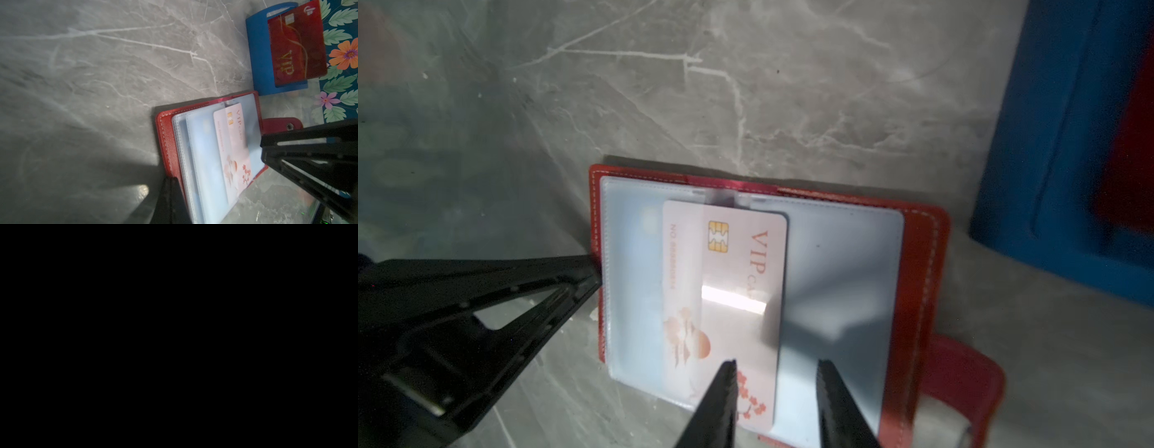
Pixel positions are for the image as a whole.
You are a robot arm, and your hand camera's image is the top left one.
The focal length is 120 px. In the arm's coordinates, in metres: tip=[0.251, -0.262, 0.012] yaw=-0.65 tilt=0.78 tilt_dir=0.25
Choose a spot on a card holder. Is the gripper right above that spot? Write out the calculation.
Card holder: at (166, 135)
Going straight down, the gripper lands at: (167, 182)
Error right in the picture ≈ -0.005 m
Error up in the picture ≈ 0.034 m
Picture right, in the arm's axes = (cos(yaw), sin(yaw)) = (cos(-0.65), sin(-0.65)) = (0.796, -0.605)
Picture up, in the arm's axes = (-sin(yaw), cos(yaw)) = (0.605, 0.796)
Move = error right × picture right + error up × picture up = -0.005 × (0.796, -0.605) + 0.034 × (0.605, 0.796) = (0.017, 0.030) m
Target = tip + move = (0.251, -0.262) + (0.017, 0.030) = (0.268, -0.232) m
Distance to move = √(0.017² + 0.030²) = 0.034 m
Lined up (within 0.02 m)? 0.034 ≥ 0.02, so no
